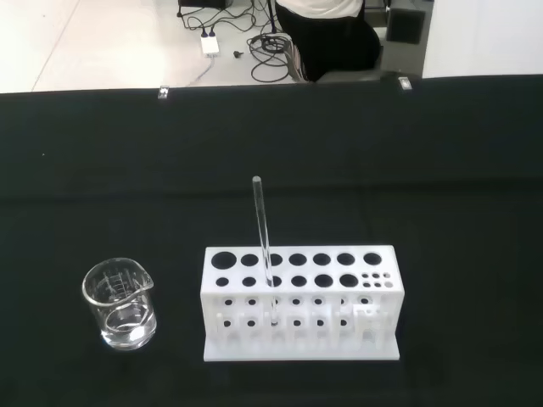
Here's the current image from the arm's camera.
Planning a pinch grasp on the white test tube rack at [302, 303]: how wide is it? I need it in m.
About 0.133m.
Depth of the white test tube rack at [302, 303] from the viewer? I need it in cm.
About 59.2cm.
